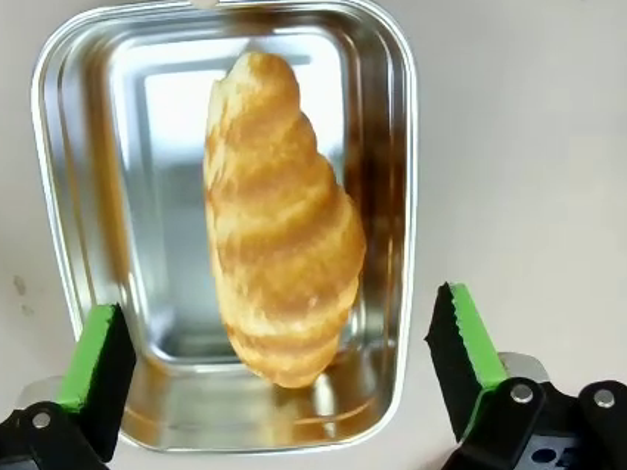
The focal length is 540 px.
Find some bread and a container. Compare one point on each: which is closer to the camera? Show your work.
Bread: at (283, 226), depth: about 17.4 cm
Container: at (126, 74), depth: about 22.0 cm
Depths: 17.4 < 22.0
Closer to the camera: bread
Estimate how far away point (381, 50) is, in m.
0.180
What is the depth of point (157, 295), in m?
0.250
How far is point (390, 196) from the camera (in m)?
0.194
